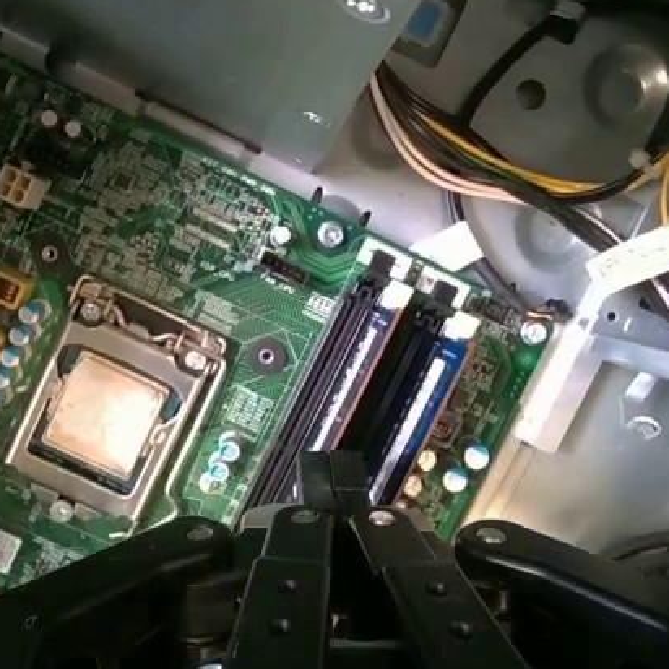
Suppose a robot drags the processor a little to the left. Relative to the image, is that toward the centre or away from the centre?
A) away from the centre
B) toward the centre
A)
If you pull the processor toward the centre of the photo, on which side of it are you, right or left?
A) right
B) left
A)
